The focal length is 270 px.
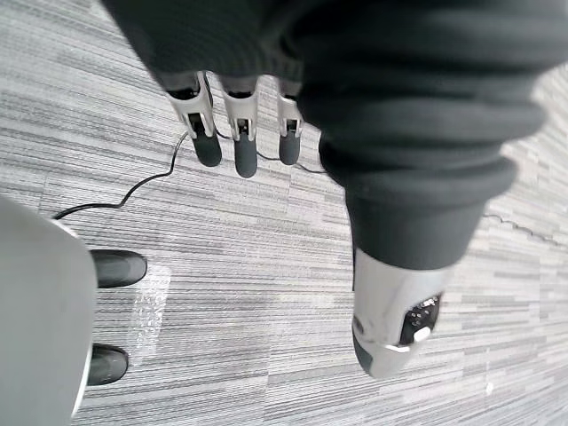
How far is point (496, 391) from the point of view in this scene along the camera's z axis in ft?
3.476

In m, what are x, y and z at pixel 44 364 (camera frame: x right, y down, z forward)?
(-0.153, 0.091, 0.166)

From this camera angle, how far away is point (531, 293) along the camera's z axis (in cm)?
124.5

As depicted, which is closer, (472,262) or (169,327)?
(169,327)

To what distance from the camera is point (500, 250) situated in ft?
3.732

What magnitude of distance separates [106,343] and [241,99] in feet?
1.917

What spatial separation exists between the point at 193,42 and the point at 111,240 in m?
0.581

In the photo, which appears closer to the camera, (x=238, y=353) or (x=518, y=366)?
(x=238, y=353)

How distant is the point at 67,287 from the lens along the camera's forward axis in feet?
0.607

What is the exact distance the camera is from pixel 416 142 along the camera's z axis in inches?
2.13

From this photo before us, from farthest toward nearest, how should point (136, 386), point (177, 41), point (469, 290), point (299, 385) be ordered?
point (469, 290) > point (299, 385) > point (136, 386) > point (177, 41)

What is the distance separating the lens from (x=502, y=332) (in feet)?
3.629

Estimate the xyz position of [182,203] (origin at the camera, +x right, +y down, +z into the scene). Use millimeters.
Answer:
(-238, -35, 592)

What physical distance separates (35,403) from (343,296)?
2.214ft

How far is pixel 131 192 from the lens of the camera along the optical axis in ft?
1.774

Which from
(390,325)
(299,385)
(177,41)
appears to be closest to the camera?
(177,41)

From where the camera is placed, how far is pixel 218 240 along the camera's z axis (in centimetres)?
61.8

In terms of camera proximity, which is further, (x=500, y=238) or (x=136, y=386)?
(x=500, y=238)

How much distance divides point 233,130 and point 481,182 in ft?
0.420

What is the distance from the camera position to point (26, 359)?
6.18 inches

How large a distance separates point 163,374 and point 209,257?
25.0cm

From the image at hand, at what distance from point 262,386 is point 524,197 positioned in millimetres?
1425

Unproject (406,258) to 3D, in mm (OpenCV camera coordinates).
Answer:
(31, 11, 72)
